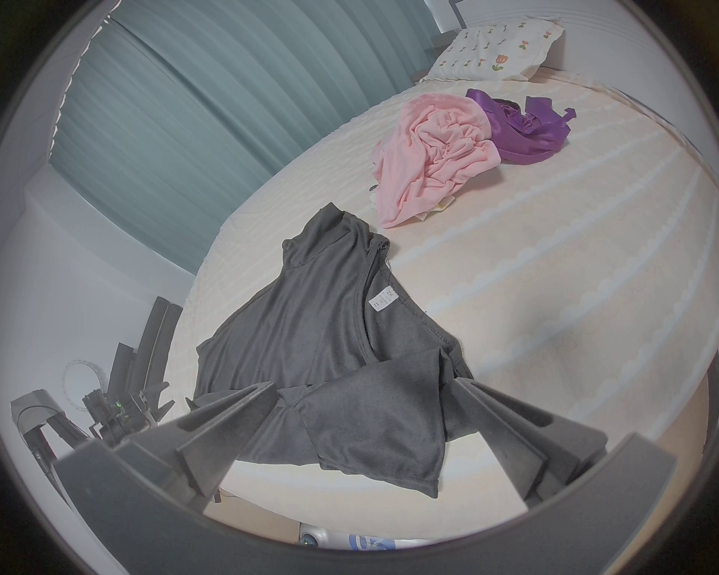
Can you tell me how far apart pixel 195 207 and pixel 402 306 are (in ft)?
6.863

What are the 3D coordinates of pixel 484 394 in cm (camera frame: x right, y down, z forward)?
(5.4, 4.6, 6.9)

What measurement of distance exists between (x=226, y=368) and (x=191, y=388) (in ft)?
0.804

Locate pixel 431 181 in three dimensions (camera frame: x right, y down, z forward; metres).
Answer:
(0.103, -0.153, 0.249)

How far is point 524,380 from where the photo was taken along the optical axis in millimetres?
122

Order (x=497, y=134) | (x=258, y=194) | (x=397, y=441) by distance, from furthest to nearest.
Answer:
(x=258, y=194) > (x=497, y=134) > (x=397, y=441)

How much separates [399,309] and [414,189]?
6.41 inches

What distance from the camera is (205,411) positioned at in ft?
0.166

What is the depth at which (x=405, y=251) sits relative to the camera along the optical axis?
25.3cm

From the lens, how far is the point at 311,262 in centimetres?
33.8

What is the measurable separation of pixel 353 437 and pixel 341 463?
2.9 cm

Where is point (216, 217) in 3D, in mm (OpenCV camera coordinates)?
(-1354, -663, 1515)

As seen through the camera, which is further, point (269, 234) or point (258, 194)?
point (258, 194)

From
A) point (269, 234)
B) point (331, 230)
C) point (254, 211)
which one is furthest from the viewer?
point (254, 211)

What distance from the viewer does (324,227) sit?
35.2cm

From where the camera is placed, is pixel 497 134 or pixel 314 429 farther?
pixel 497 134

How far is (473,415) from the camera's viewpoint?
7.1 cm

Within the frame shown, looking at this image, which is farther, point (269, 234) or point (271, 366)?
point (269, 234)

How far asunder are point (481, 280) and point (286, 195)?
0.710 metres

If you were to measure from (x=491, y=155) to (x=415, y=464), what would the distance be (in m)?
0.351

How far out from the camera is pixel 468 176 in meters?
0.215

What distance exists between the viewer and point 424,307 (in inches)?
8.10

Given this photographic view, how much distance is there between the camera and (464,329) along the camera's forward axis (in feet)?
0.568
